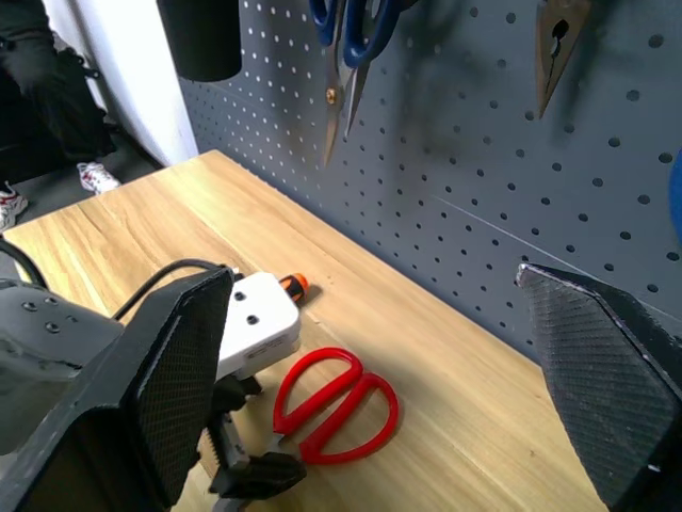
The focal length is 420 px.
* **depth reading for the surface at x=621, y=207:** 236 mm
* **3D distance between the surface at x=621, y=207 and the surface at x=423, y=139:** 144 mm
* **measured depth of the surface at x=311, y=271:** 428 mm
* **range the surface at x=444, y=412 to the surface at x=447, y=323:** 85 mm
